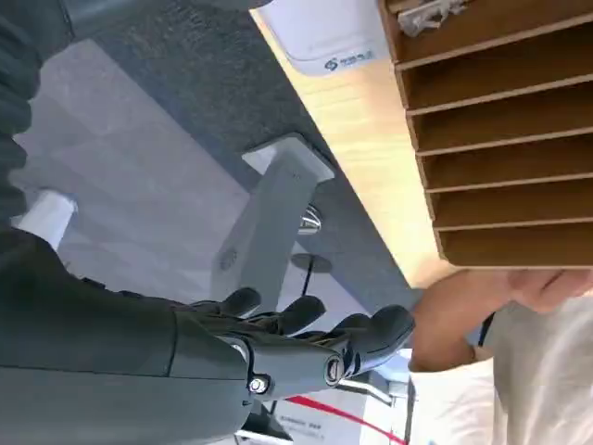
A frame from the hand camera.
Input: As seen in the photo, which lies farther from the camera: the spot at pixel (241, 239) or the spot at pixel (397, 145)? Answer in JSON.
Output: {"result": "spot at pixel (241, 239)"}
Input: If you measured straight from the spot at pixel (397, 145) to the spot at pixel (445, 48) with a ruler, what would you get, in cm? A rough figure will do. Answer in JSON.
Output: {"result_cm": 18}
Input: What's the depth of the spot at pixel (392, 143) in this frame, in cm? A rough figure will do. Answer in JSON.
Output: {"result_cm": 38}
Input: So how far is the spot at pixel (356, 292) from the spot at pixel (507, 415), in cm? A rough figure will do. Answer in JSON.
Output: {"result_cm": 220}
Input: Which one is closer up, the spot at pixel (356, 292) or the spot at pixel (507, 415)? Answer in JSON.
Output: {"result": "spot at pixel (507, 415)"}
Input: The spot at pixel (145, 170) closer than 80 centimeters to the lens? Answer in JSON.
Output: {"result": false}
